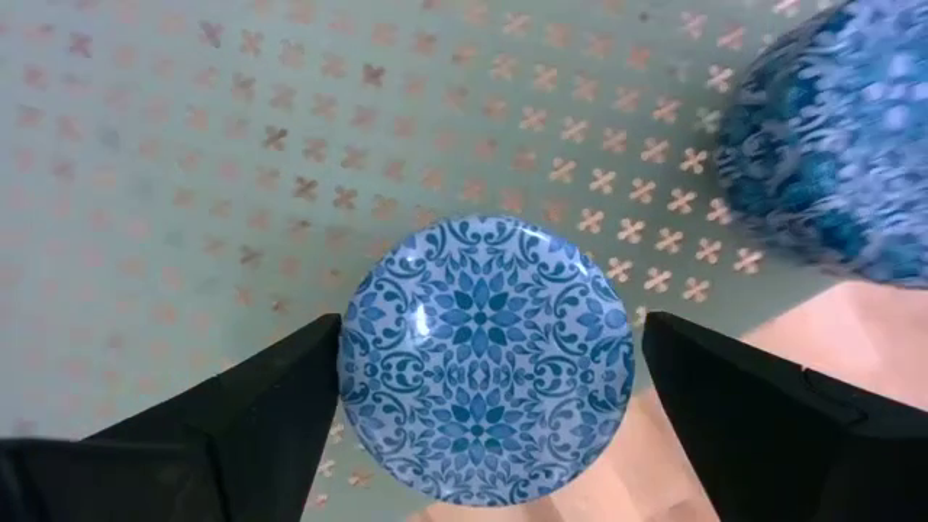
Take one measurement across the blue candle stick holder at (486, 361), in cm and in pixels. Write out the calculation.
Actual size ≈ 5.5 cm
Edge pixels: (338, 361), (632, 361)
Size in the image = 632 - 338 = 294 px
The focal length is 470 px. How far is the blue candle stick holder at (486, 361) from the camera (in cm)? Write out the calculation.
Depth = focal length × actual size / size in the image = 470 × 5.5 / 294 = 8.8 cm
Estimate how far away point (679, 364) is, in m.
0.096
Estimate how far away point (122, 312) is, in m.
0.133
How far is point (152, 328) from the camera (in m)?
0.133
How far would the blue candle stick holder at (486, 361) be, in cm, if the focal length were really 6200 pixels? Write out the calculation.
Depth = focal length × actual size / size in the image = 6200 × 5.5 / 294 = 116.0 cm
